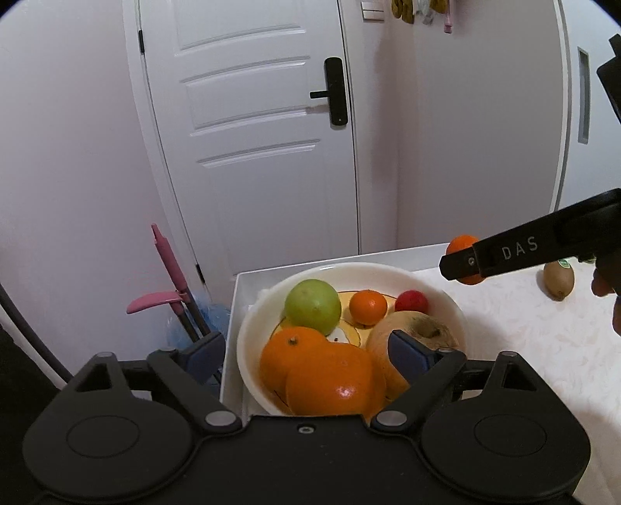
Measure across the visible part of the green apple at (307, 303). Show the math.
Physical span: about 5.2 cm
Edge pixels: (286, 297), (341, 313)
Apparent span = sqrt((341 - 286)^2 + (313 - 297)^2) = 57 px
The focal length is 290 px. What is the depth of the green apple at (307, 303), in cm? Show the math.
Distance = focal length * physical span / apparent span = 290 * 5.2 / 57 = 26.5 cm
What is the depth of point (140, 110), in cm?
86.6
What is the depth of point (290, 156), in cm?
107.3
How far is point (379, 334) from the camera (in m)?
0.194
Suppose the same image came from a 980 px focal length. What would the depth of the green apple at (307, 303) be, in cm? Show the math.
Distance = focal length * physical span / apparent span = 980 * 5.2 / 57 = 89.4 cm
